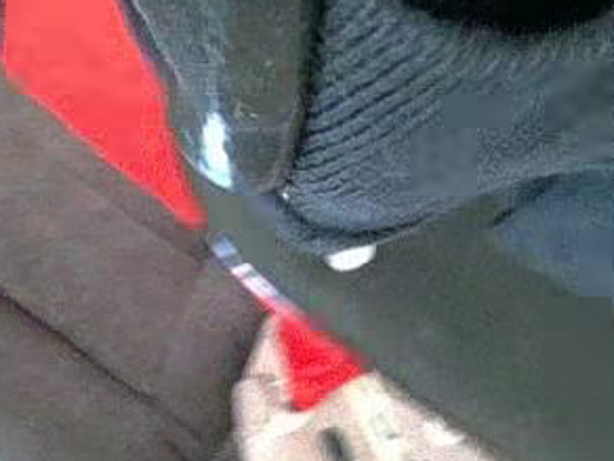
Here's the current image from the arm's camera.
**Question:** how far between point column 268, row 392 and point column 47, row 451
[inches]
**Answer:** 10.4

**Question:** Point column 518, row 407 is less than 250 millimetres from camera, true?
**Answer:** No.

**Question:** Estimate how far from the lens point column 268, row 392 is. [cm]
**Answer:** 95.0

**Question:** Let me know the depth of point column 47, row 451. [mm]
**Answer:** 962

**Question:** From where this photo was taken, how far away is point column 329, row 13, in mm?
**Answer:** 62

